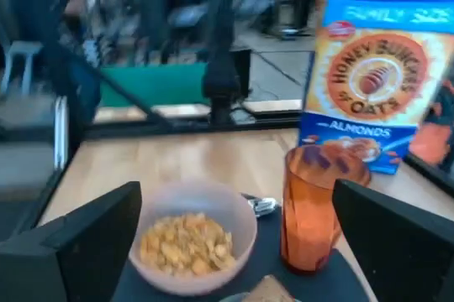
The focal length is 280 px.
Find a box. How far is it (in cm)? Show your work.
Pixel: (389, 41)
Opposite edges: (316, 50), (436, 90)
Apparent size = √((436 - 316)² + (90 - 50)²) = 126 px
Physical size ≈ 20.1 cm
Depth = focal length × physical size / apparent size = 280 × 20.1 / 126 = 44.7 cm
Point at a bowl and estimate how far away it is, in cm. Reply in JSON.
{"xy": [203, 196], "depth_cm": 43.6}
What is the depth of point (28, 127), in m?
0.688
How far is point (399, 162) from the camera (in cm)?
52.7
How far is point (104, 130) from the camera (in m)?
0.688
